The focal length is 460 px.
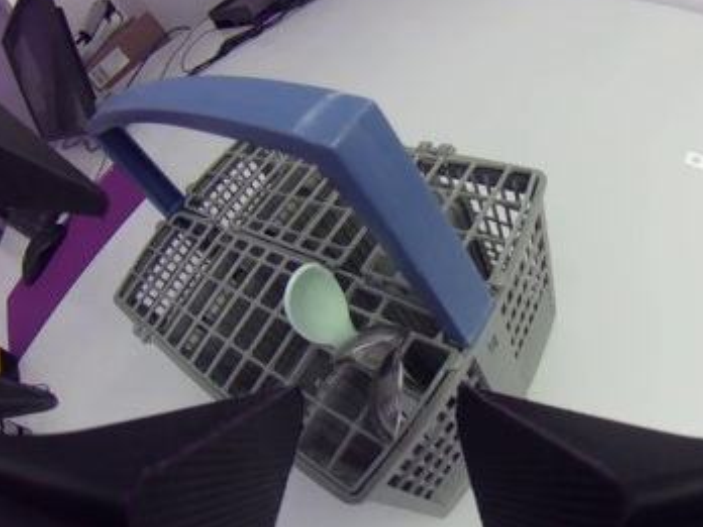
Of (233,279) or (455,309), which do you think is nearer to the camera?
(455,309)

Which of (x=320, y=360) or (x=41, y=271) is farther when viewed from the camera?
(x=41, y=271)

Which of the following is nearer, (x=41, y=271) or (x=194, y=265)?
(x=194, y=265)

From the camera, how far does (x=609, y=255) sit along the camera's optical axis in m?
0.265

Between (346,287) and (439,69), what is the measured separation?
0.377 meters

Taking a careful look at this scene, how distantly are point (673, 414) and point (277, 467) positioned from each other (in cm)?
21.5

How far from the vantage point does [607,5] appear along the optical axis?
0.428 metres

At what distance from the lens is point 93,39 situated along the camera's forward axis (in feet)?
3.446

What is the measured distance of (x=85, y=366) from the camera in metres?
0.454

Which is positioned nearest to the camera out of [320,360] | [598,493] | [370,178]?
[598,493]

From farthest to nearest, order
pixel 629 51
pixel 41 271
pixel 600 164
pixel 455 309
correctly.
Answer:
pixel 41 271, pixel 629 51, pixel 600 164, pixel 455 309

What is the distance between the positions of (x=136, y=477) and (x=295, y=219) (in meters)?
0.188

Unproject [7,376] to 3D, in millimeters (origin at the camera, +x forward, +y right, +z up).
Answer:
(502, -492, -154)

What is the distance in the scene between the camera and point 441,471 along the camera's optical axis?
0.182 meters

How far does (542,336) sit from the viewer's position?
0.232m

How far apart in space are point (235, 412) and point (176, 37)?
58.81 inches

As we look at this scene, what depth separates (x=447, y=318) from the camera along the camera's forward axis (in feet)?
0.440

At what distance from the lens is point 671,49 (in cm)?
34.3

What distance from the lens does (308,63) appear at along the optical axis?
0.634m

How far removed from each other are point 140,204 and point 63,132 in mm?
575

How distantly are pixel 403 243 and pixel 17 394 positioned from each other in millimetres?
112

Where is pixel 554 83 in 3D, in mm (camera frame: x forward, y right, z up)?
(383, 190, 173)

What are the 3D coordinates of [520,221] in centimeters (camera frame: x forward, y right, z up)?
(16.6, 6.4, 1.6)
